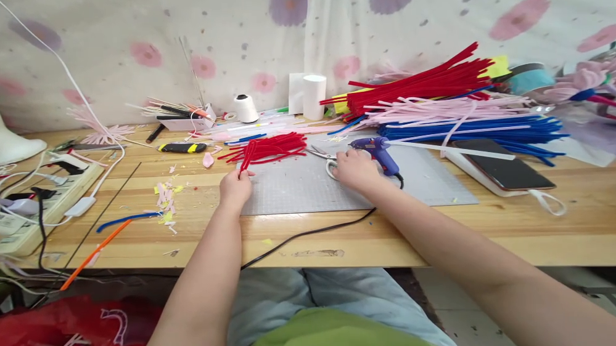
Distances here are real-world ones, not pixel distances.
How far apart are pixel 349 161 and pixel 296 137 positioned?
0.604 feet

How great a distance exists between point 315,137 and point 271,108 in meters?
0.232

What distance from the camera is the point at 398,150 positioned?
500 millimetres

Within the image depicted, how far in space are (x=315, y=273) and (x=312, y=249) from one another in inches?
6.42

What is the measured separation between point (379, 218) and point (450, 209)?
0.126m

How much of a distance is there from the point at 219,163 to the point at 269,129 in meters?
0.201

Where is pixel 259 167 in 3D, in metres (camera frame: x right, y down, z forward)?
(-0.116, -0.018, 0.455)

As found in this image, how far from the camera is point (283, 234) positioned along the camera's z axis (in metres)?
0.342

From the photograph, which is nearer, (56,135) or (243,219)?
(243,219)

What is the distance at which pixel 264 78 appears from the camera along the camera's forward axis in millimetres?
552

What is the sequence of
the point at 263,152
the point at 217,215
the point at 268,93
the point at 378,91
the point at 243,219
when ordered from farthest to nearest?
the point at 268,93 → the point at 378,91 → the point at 263,152 → the point at 243,219 → the point at 217,215

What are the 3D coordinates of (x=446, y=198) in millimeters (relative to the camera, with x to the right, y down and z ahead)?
(248, 60, 413)

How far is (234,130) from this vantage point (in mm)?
560

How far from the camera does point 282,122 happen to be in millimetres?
600

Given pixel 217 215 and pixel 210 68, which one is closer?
pixel 217 215

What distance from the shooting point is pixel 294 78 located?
54.4 centimetres

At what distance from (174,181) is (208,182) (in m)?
0.088

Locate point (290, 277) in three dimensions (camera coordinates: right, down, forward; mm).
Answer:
(-37, 280, 406)

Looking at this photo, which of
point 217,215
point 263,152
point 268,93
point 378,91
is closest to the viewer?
point 217,215

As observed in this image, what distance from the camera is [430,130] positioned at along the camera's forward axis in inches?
19.75

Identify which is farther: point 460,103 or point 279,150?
point 460,103

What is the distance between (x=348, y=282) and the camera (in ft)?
1.263

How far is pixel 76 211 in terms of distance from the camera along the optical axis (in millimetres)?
342
